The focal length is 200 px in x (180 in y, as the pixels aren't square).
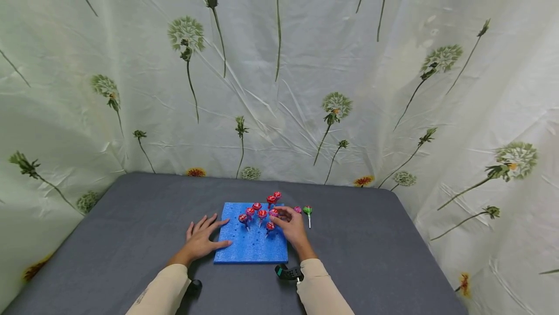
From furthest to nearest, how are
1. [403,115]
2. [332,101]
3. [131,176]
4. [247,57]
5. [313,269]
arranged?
1. [131,176]
2. [403,115]
3. [332,101]
4. [247,57]
5. [313,269]

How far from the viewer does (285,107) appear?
1.885 feet

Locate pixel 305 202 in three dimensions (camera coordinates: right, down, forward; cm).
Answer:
(7.8, 17.1, 70.2)

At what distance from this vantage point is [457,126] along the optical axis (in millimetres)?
576

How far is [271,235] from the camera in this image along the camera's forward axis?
0.573 metres

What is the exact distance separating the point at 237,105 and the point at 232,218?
0.361m

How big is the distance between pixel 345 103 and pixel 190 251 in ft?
1.847

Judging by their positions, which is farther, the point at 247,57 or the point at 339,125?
the point at 339,125

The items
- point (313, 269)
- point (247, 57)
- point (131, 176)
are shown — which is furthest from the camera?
point (131, 176)

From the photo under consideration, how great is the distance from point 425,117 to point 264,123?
0.494 m

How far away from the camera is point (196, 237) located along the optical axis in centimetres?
51.2

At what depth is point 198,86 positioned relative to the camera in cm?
52.2

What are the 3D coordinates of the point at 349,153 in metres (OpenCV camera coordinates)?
(0.223, -0.015, 0.682)

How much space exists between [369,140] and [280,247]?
0.440 m

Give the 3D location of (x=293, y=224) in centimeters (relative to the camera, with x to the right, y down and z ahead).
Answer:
(2.7, 19.1, 52.5)

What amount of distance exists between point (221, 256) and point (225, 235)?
62 mm

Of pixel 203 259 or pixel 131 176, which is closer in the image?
pixel 203 259

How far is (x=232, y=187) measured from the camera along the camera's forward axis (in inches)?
28.26

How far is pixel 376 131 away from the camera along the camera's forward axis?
616 millimetres

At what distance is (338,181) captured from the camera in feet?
2.530

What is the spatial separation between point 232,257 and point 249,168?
12.42 inches

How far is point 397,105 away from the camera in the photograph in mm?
600
